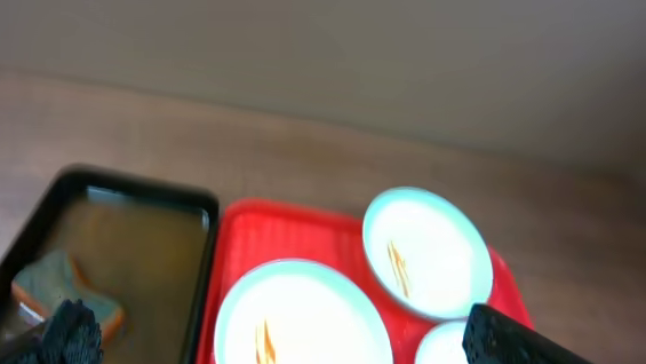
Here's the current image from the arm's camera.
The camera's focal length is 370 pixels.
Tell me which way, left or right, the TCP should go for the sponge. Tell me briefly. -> Easy: left.
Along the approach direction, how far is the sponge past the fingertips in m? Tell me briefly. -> 0.195 m or so.
